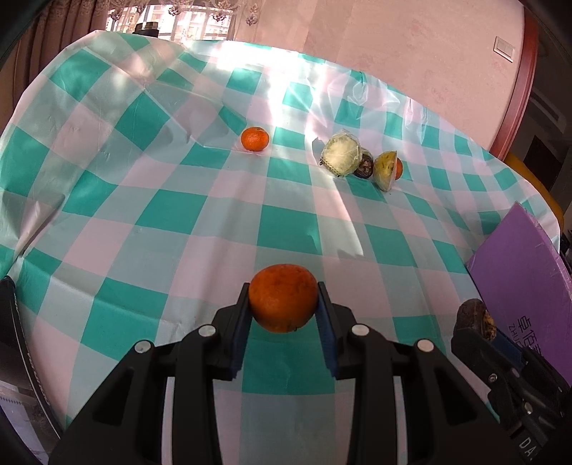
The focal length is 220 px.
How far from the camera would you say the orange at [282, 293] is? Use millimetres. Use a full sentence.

Relative to the camera, the orange at [282, 293] sits at a depth of 96 mm.

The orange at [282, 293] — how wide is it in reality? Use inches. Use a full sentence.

The estimated width of the orange at [282, 293] is 1.3 in.

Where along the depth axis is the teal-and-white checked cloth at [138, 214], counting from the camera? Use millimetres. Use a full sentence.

The distance between the lens and the teal-and-white checked cloth at [138, 214] is 172 mm.

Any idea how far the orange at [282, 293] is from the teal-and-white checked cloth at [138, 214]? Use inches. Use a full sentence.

The orange at [282, 293] and the teal-and-white checked cloth at [138, 214] are 6.4 in apart.

